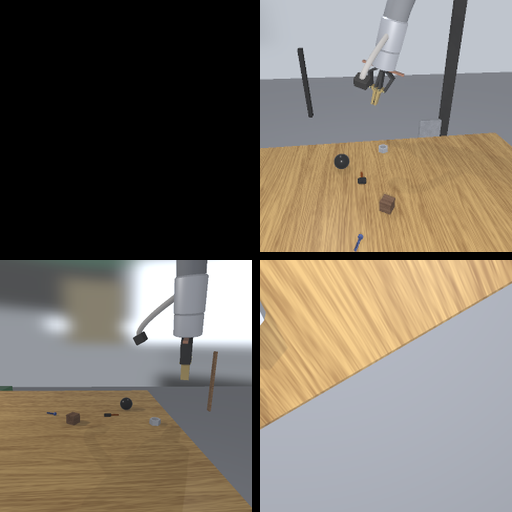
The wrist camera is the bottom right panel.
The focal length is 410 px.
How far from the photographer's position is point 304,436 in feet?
4.198

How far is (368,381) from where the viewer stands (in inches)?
48.96

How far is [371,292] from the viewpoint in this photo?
0.211m

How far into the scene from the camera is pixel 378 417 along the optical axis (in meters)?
1.303

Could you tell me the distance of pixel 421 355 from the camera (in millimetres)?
1244

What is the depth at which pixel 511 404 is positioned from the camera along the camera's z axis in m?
1.384
